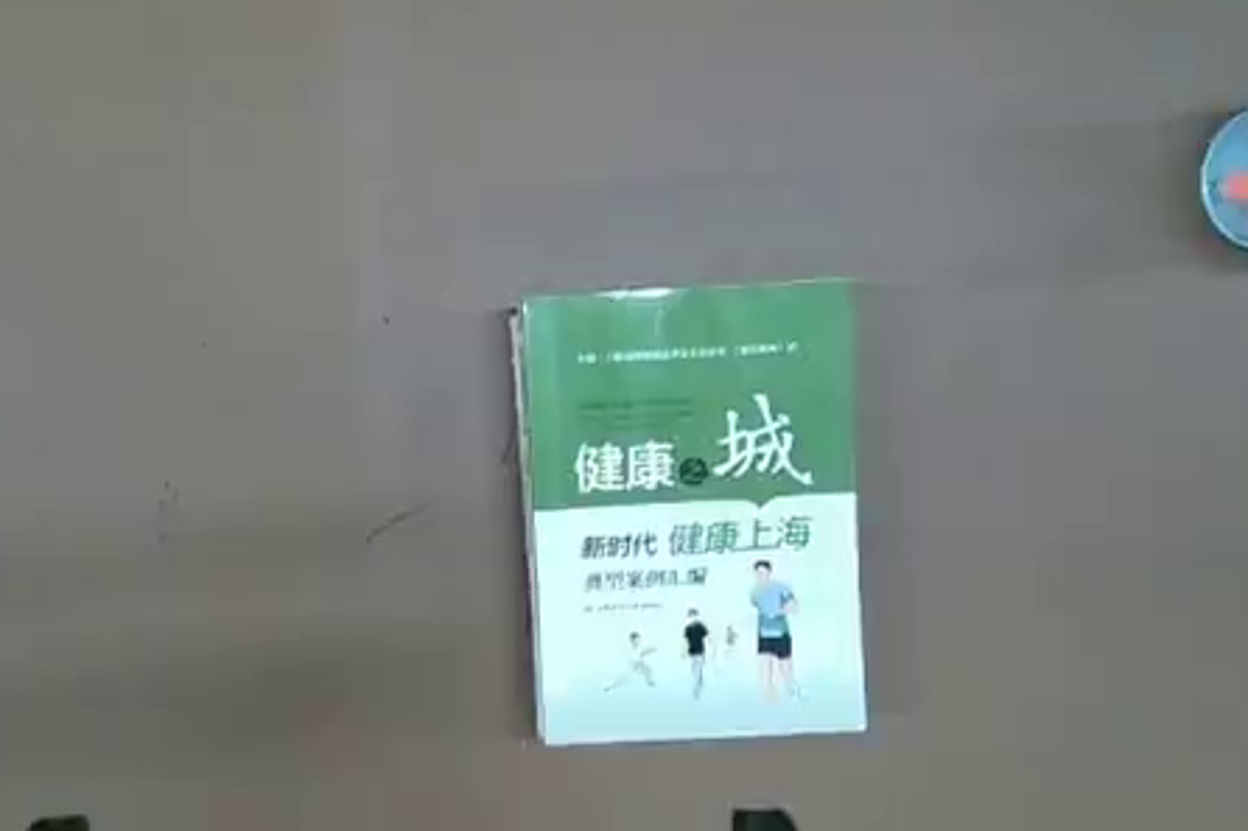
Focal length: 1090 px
Grasp planning: width of the book at <686, 418>? I need it in inches. Roughly 7 in.
Estimate the distance between the camera and the book at <686, 418>. I need it in inches. Roughly 22 in.
